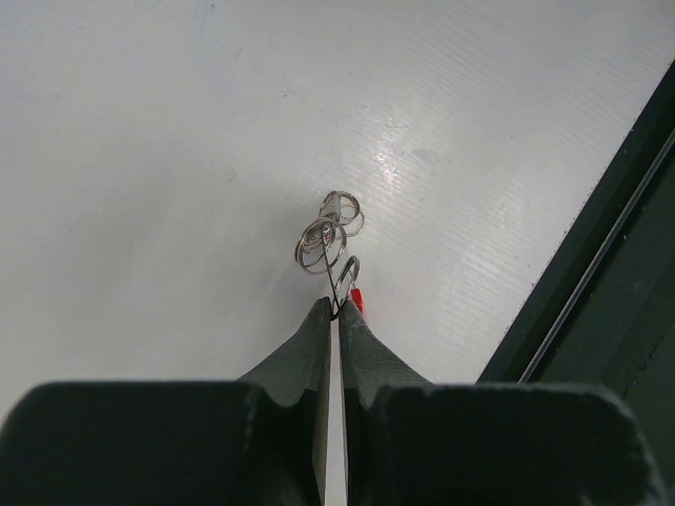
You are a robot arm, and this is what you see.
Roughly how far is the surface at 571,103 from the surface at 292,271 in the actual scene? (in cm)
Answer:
23.4 cm
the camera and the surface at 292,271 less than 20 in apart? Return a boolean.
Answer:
True
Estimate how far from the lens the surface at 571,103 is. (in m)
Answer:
0.295 m
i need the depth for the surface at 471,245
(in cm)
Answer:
29.7 cm
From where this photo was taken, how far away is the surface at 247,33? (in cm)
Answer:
28.5 cm
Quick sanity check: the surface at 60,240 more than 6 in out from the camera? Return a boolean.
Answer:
True
